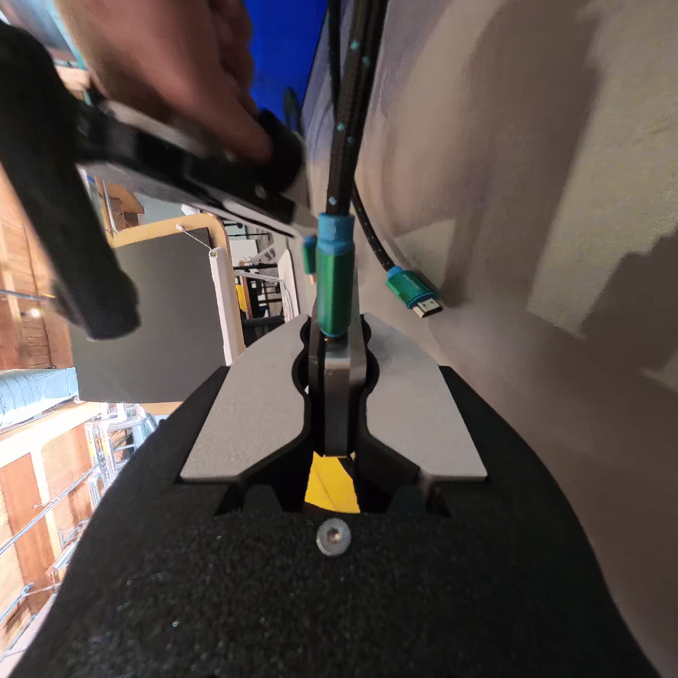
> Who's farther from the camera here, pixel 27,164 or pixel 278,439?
pixel 27,164
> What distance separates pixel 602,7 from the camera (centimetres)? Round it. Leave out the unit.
8
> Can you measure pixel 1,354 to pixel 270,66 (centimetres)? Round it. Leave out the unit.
459
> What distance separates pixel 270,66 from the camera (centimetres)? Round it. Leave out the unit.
27
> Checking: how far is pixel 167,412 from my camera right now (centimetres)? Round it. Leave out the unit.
52
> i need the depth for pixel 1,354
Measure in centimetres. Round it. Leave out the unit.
309
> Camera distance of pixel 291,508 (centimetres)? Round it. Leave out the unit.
10
